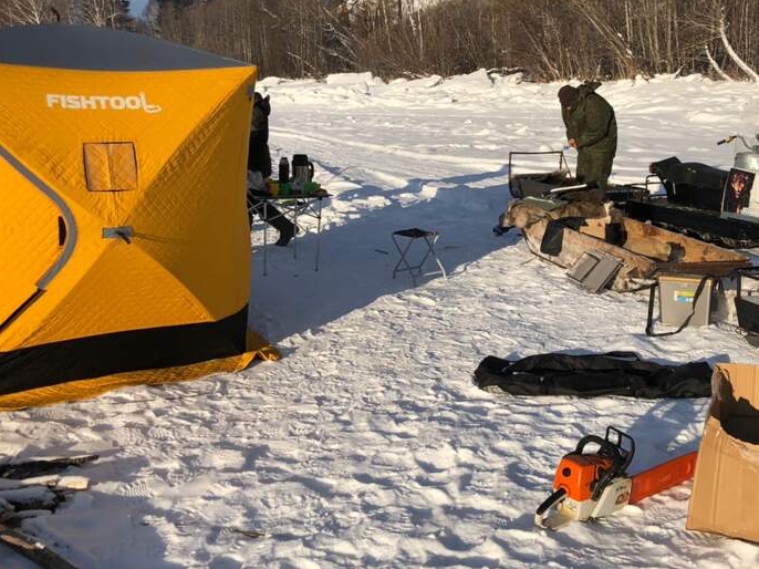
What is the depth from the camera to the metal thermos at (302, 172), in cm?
820.3
